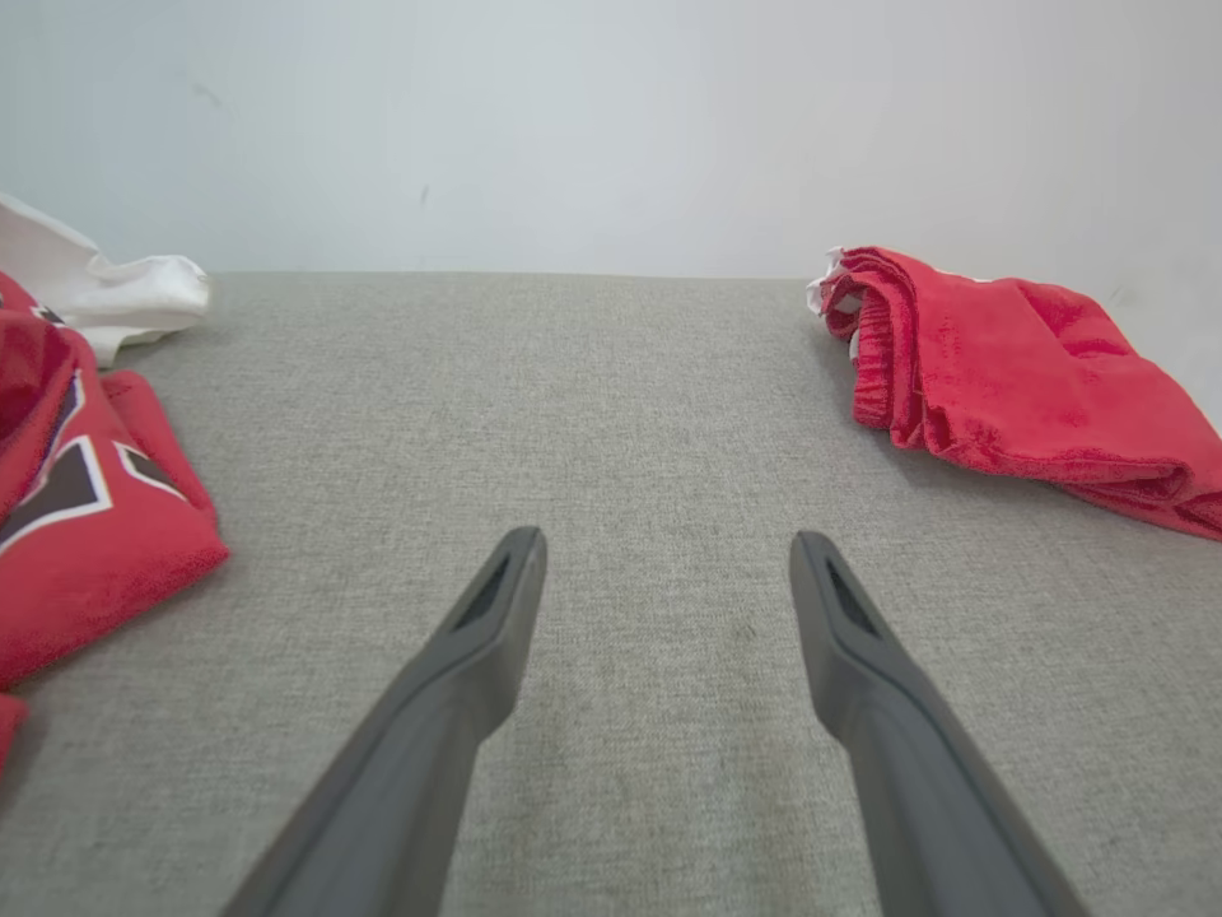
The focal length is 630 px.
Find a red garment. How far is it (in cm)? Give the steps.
Location: (1007, 383)
Endpoints: (825, 320), (1219, 438)
Size in pixels = sqrt((1219 - 825)**2 + (438 - 320)**2) = 411 px
Real size ~ 16.3 cm
Depth = focal length * real size / size in pixels = 630 * 16.3 / 411 = 25.0 cm
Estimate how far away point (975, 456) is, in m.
0.21
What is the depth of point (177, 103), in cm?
47.4
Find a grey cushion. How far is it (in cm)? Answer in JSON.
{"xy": [1221, 708], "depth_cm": 16.8}
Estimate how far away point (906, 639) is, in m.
0.17
